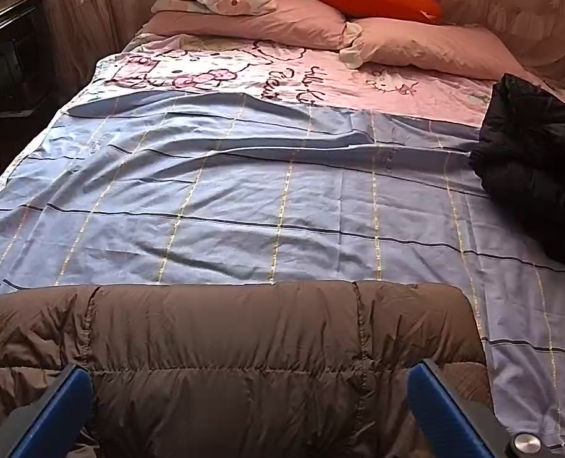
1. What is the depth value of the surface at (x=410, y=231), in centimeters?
Depth: 59.5 cm.
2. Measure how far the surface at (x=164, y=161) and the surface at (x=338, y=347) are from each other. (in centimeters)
~48.1 cm
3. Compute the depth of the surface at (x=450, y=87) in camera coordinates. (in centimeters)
Roughly 99.2 cm from the viewpoint.
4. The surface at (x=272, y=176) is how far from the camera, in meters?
Roughly 0.659 m.
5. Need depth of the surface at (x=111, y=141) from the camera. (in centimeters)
Around 70.3 cm.
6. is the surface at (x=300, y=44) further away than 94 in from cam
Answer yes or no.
no
